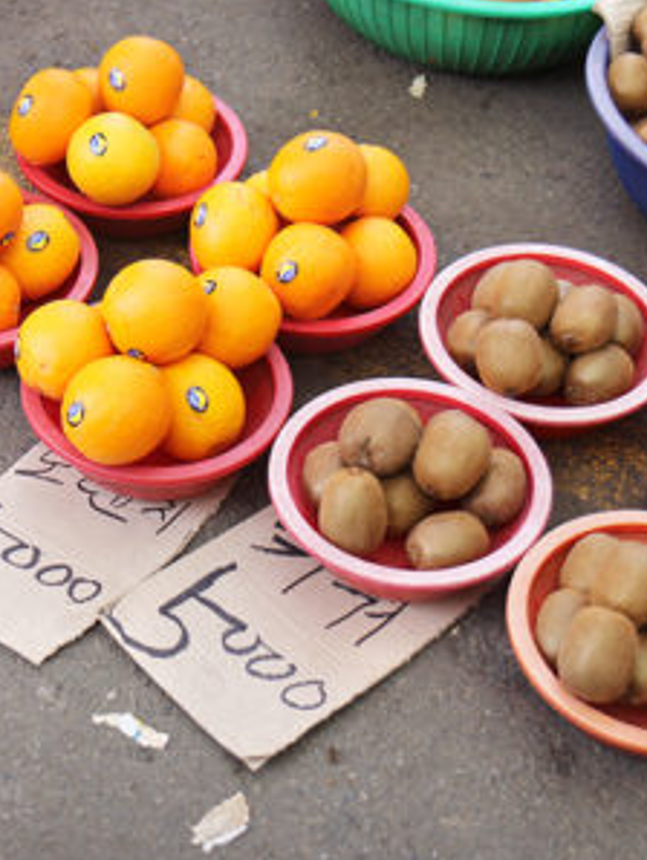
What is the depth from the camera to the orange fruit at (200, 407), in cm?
199.9
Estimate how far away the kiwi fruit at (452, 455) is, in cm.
189.1
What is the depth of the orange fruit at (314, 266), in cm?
215.2
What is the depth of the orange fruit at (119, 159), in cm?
234.0
